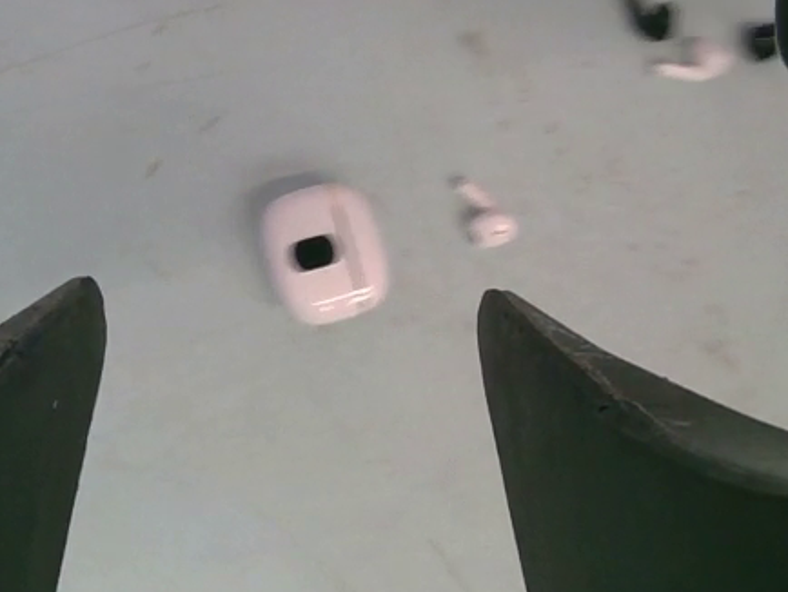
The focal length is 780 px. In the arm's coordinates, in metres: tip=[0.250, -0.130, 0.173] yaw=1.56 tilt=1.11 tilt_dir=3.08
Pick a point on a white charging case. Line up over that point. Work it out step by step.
White charging case: pixel (322, 251)
Going straight down, the gripper lands at: (245, 349)
Offset right in the image ≈ 0.028 m
Offset up in the image ≈ 0.036 m
Image right, in the arm's axes = (cos(yaw), sin(yaw)) = (cos(1.56), sin(1.56)) = (0.011, 1.000)
Image up, in the arm's axes = (-sin(yaw), cos(yaw)) = (-1.000, 0.011)
Move = offset right × image right + offset up × image up = 0.028 × (0.011, 1.000) + 0.036 × (-1.000, 0.011) = (-0.036, 0.028) m
Goal = tip + move = (0.250, -0.130) + (-0.036, 0.028) = (0.214, -0.102) m
Length of the move = √((-0.036)² + 0.028²) = 0.046 m
Lined up already (within 0.02 m)? 0.046 ≥ 0.02, so no
